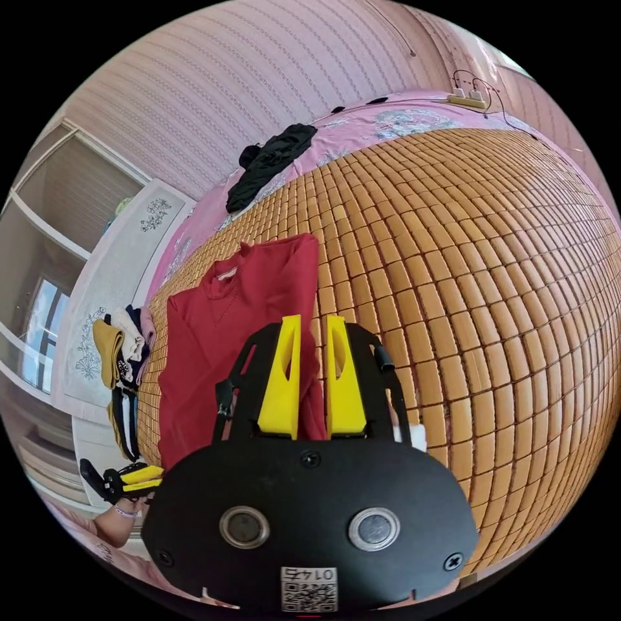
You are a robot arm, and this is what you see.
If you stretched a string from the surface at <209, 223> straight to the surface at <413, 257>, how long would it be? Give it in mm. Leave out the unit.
928

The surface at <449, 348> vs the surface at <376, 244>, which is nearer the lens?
surface at <449, 348>

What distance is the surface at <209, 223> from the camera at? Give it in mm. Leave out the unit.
754

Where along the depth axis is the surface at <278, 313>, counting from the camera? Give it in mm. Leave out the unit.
271

